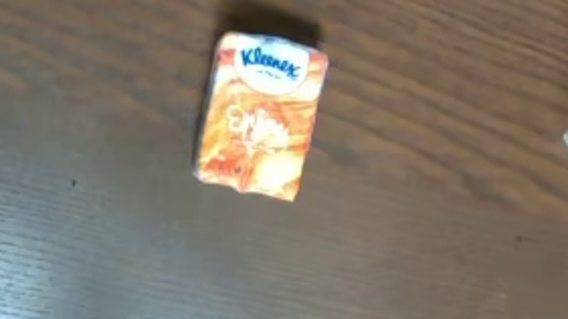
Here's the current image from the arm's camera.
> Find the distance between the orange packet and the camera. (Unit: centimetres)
31.1 centimeters
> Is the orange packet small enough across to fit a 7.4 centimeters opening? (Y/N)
Y
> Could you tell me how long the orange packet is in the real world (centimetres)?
7.5 centimeters
